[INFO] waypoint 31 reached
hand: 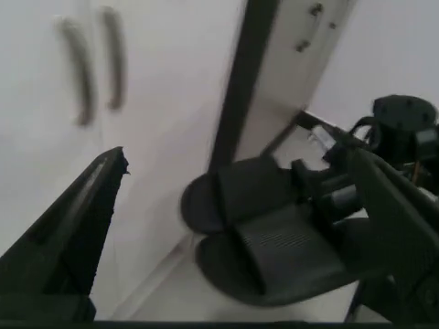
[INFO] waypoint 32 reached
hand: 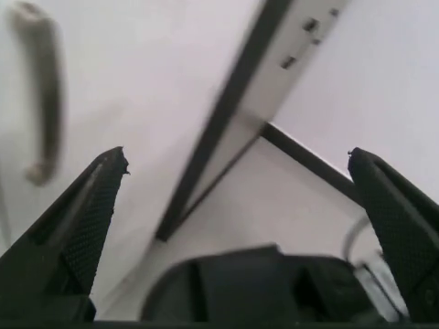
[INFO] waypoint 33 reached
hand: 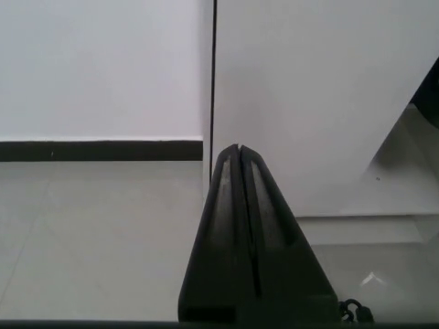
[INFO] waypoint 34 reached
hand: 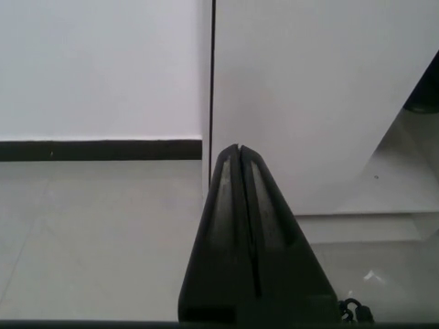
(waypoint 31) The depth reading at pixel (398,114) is 12.3 inches.
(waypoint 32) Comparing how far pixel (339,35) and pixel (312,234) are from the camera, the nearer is pixel (339,35).
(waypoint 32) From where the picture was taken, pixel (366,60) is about 37.3 inches away.
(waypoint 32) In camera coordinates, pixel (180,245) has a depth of 34.6 inches.
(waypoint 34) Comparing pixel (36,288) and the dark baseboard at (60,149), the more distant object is the dark baseboard at (60,149).
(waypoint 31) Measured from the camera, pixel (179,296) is 30.7 inches away.
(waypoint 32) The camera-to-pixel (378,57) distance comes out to 36.7 inches.
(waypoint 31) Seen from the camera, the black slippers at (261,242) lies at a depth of 12.8 inches.
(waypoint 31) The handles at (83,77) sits 9.0 inches from the camera.
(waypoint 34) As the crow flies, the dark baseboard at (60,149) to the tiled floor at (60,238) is 8.1 inches.
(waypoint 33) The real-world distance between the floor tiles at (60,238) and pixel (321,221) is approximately 21.4 inches.
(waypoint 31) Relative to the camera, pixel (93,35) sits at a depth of 8.8 inches.
